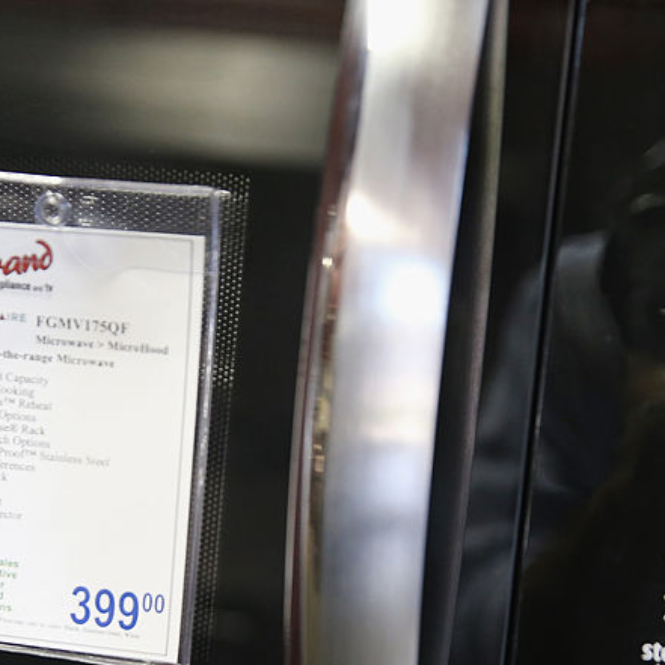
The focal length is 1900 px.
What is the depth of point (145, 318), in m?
0.59
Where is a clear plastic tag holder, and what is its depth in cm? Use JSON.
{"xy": [53, 413], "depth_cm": 60.1}
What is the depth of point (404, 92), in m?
0.48
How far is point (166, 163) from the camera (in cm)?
58.5
